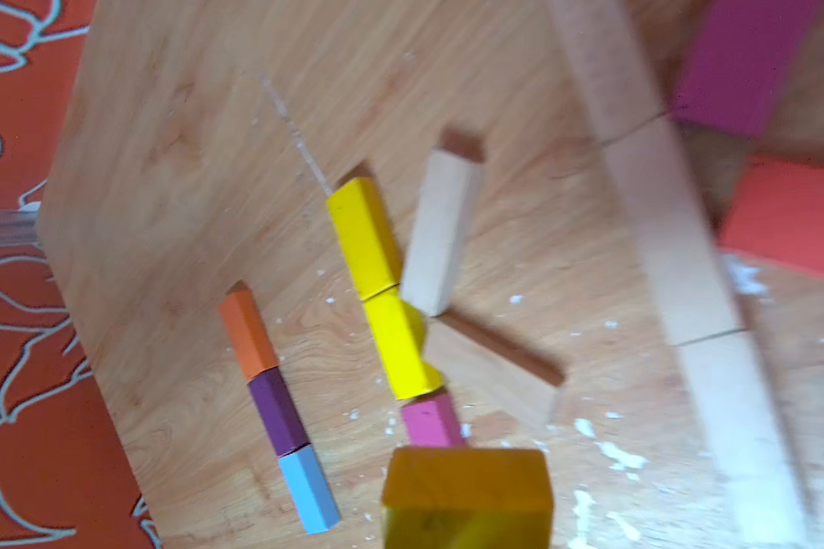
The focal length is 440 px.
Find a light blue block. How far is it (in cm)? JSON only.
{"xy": [300, 466], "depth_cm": 33.6}
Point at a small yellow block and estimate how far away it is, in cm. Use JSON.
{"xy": [396, 325], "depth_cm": 24.9}
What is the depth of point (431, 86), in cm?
22.1
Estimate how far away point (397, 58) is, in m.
0.229
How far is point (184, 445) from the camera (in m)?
0.488
